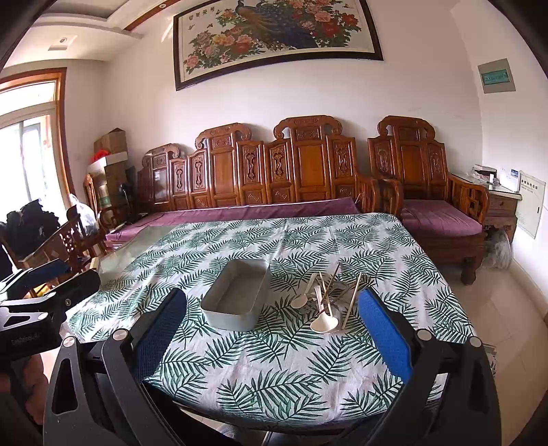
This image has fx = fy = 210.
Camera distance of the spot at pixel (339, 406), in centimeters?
about 23.0cm
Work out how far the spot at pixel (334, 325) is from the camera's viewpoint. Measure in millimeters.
about 370mm
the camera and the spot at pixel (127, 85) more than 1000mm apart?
yes
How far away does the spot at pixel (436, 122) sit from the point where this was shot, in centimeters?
about 116.9cm
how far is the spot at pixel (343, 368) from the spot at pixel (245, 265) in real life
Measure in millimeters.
about 380mm
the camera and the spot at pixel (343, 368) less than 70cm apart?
yes
